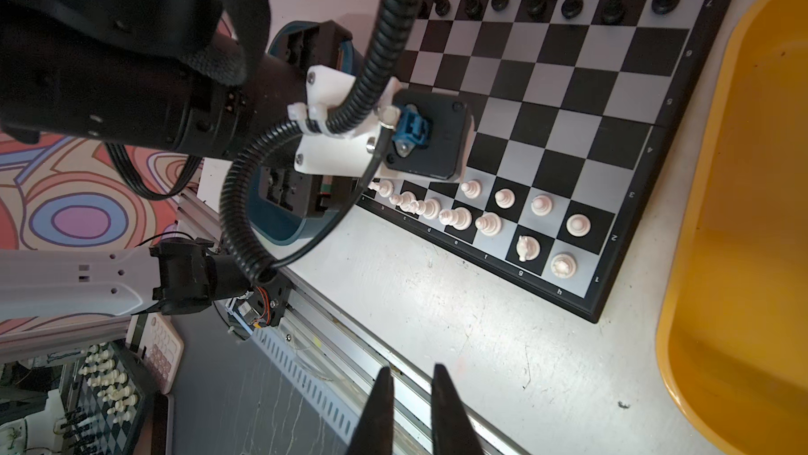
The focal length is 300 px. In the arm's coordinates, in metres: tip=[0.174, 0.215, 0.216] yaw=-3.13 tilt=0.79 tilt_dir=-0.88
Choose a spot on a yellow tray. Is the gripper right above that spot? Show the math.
Yellow tray: pixel (759, 222)
Going straight down, the gripper lands at: (528, 295)
Gap right in the picture ~ 0.144 m
Gap up in the picture ~ 0.053 m
Picture right, in the arm's axes = (cos(yaw), sin(yaw)) = (cos(-3.13), sin(-3.13)) = (-1.000, -0.012)
Picture up, in the arm's axes = (-sin(yaw), cos(yaw)) = (0.012, -1.000)
Move = gap right * picture right + gap up * picture up = 0.144 * (-1.000, -0.012) + 0.053 * (0.012, -1.000) = (-0.143, -0.055) m
New position = tip + move = (0.174, 0.215) + (-0.143, -0.055) = (0.031, 0.160) m
Length of the move = sqrt((-0.143)**2 + (-0.055)**2) = 0.153 m
Lined up (within 0.02 m)? 0.153 >= 0.02, so no
